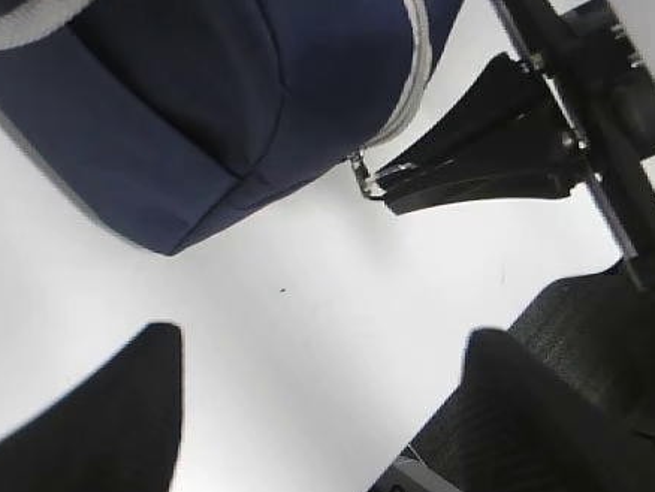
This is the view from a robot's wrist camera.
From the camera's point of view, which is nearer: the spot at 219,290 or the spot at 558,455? The spot at 558,455.
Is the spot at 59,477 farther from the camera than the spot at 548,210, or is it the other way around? The spot at 548,210.
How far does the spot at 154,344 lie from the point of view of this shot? 4.2 inches.
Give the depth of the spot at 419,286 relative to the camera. 15.1 inches.
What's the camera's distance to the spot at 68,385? 12.3 inches.
